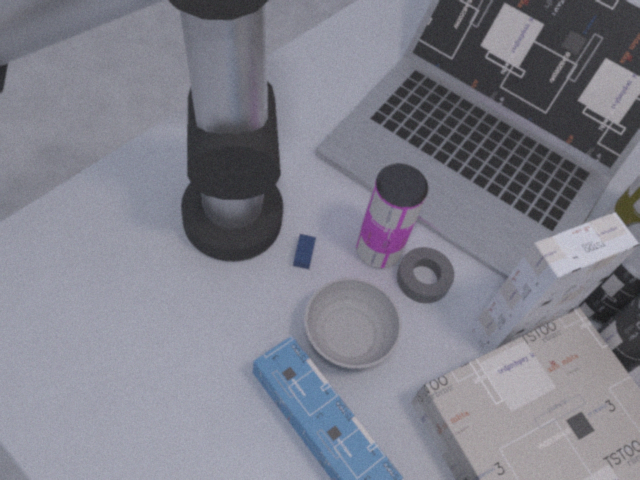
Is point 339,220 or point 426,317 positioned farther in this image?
point 339,220

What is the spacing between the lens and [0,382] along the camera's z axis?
67.2 centimetres

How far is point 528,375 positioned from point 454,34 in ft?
1.515

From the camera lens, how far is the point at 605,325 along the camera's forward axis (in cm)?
72.2

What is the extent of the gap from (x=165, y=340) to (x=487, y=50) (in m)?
0.542

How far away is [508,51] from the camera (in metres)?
0.883

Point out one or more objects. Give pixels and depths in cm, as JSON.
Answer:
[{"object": "block", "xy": [304, 251], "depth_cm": 76.9}]

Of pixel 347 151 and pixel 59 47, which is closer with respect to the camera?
pixel 347 151

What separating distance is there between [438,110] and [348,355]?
14.15 inches

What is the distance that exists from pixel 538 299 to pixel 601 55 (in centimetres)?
38.2

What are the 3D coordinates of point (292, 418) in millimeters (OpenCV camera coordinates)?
(-26, 171, 663)

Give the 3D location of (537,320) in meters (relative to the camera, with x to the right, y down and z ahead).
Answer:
(0.218, 0.081, 0.693)

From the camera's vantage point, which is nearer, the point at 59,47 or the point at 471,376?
the point at 471,376

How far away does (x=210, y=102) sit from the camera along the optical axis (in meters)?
0.579

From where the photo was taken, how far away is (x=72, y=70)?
1.783 meters

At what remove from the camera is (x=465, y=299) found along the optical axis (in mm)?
775

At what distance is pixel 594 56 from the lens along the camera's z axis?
0.843 m

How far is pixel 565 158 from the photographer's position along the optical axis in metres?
0.881
